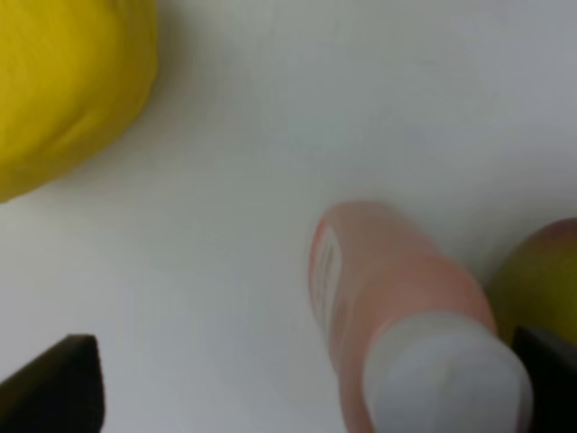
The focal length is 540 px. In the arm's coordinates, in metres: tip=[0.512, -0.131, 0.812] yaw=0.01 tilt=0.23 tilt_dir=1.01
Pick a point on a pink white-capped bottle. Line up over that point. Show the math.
Pink white-capped bottle: pixel (397, 316)
Going straight down, the gripper lands at: (272, 258)
Offset right in the image: about 0.017 m
Offset up in the image: about 0.012 m, after correcting for the viewing angle (in raw pixels, the point is below the landing spot)
Image right, in the arm's axes = (cos(yaw), sin(yaw)) = (cos(0.01), sin(0.01)) = (1.000, 0.010)
Image up, in the arm's axes = (-sin(yaw), cos(yaw)) = (-0.010, 1.000)
Move = offset right * image right + offset up * image up = 0.017 * (1.000, 0.010) + 0.012 * (-0.010, 1.000) = (0.017, 0.012) m
New position = tip + move = (0.512, -0.131) + (0.017, 0.012) = (0.529, -0.119) m
Length of the move = sqrt(0.017^2 + 0.012^2) = 0.021 m
Lined up before moving (within 0.02 m)? 0.021 >= 0.02, so no
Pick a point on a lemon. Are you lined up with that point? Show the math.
Lemon: pixel (63, 81)
Going straight down, the gripper lands at: (272, 258)
Offset right in the image: about -0.053 m
Offset up in the image: about 0.061 m
Image right, in the arm's axes = (cos(yaw), sin(yaw)) = (cos(0.01), sin(0.01)) = (1.000, 0.010)
Image up, in the arm's axes = (-sin(yaw), cos(yaw)) = (-0.010, 1.000)
Move = offset right * image right + offset up * image up = -0.053 * (1.000, 0.010) + 0.061 * (-0.010, 1.000) = (-0.054, 0.060) m
New position = tip + move = (0.512, -0.131) + (-0.054, 0.060) = (0.458, -0.071) m
Length of the move = sqrt((-0.054)^2 + 0.060^2) = 0.081 m
Lined up (within 0.02 m)? 0.081 >= 0.02, so no
